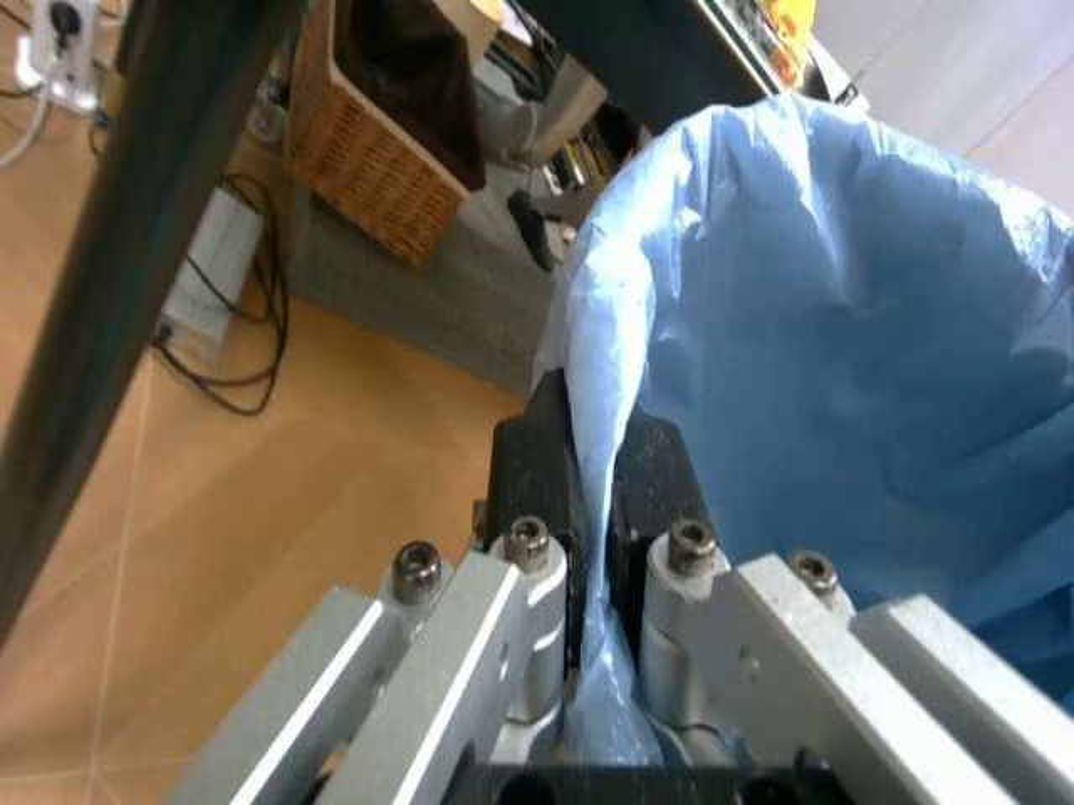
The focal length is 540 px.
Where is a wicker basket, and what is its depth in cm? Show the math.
Pixel: (348, 150)
Edges: (301, 179), (388, 118)
Span in the image = √((388 - 301)² + (179 - 118)²) = 106 px
Real span ≈ 18.4 cm
Depth = focal length × real span / span in the image = 540 × 18.4 / 106 = 93.7 cm
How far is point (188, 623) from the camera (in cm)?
67.5
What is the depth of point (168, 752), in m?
0.609
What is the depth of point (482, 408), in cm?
123.8
